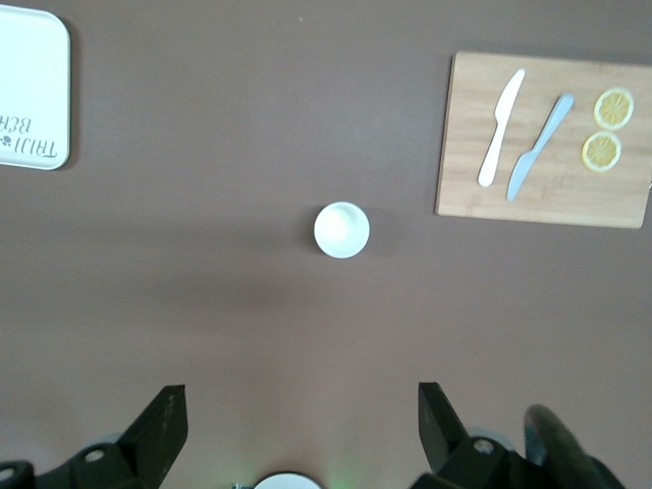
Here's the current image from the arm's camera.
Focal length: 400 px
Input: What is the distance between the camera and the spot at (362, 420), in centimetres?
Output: 68.3 cm
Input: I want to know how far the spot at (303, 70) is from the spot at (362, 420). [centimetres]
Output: 57.9 cm
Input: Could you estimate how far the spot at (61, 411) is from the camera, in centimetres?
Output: 67.0 cm
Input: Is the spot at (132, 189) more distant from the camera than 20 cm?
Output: yes
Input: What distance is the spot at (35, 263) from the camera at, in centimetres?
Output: 62.3 cm
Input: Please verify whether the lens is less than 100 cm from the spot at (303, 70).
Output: yes
